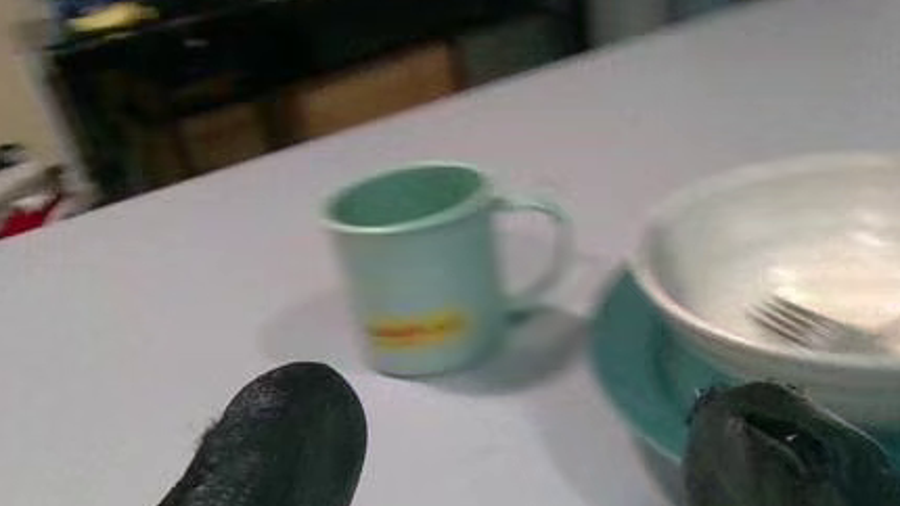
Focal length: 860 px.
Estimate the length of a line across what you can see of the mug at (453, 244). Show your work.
True span ~ 9.5 cm
Opposite edges: (429, 165), (488, 355)
Apparent span = sqrt((488 - 429)**2 + (355 - 165)**2) = 199 px
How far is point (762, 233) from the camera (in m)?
0.350
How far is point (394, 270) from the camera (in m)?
0.359
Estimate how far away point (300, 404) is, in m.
0.085
